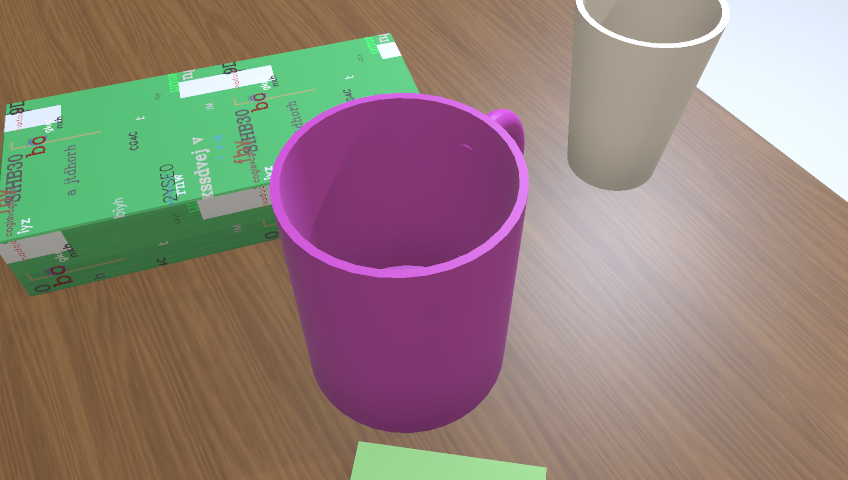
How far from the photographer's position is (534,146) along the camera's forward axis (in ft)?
1.292

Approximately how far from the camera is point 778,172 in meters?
0.380

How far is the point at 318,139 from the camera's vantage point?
25.9 centimetres

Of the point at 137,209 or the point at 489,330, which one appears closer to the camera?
the point at 489,330

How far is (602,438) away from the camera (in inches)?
11.27

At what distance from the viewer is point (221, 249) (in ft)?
1.134

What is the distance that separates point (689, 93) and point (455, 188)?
12.2cm

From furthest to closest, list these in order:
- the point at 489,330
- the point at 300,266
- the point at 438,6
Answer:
1. the point at 438,6
2. the point at 489,330
3. the point at 300,266

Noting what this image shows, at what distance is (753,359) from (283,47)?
31.8 centimetres

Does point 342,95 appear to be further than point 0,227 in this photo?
Yes

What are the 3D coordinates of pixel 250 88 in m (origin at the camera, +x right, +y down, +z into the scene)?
(-0.087, -0.076, 0.367)

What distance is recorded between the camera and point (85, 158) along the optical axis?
335 millimetres

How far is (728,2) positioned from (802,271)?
1.694 meters

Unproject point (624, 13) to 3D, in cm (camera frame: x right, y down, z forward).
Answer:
(9.6, -10.9, 35.0)

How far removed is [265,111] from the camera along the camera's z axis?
13.99 inches

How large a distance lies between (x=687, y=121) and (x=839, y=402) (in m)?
0.173

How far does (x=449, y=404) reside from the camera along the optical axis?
0.278 metres
